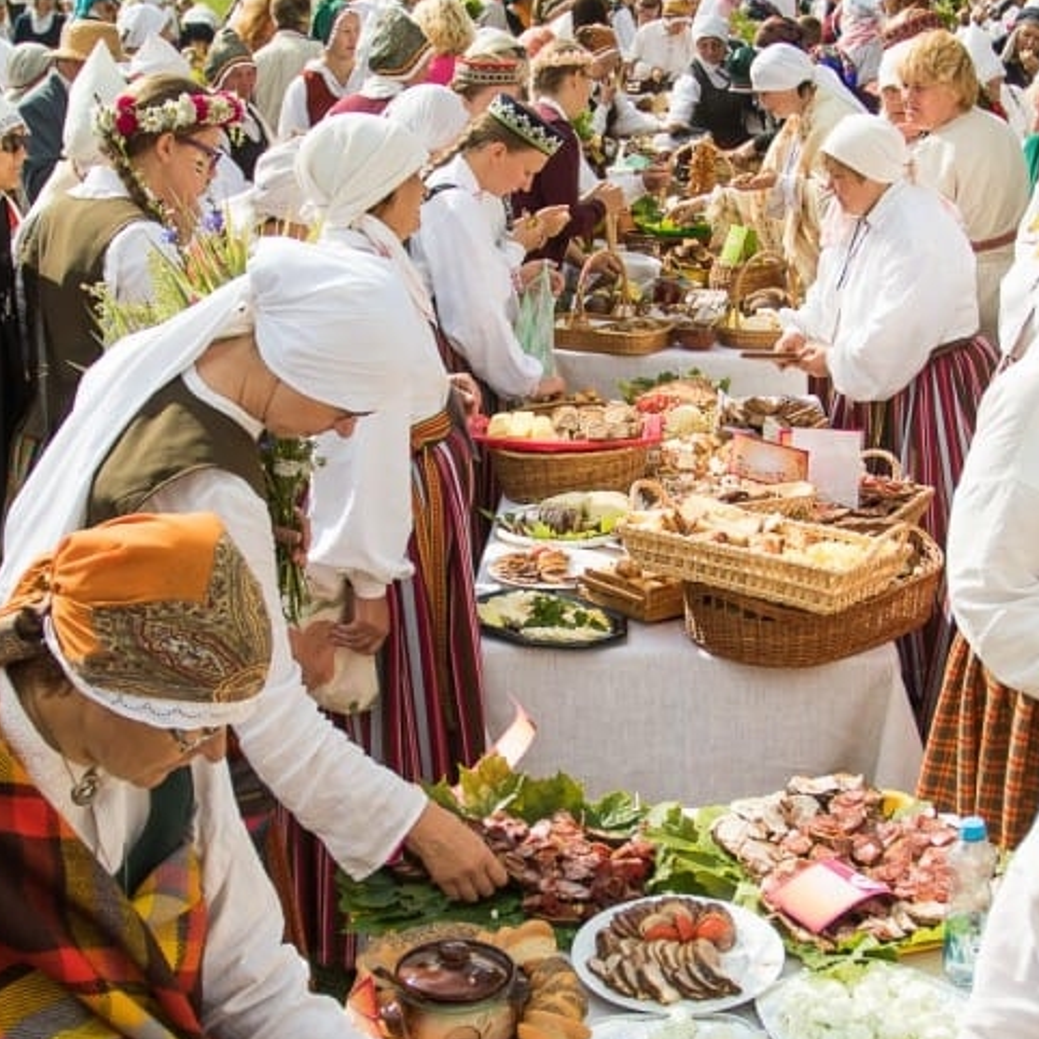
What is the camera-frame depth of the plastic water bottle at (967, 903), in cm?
280.1
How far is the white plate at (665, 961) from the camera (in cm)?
283.4
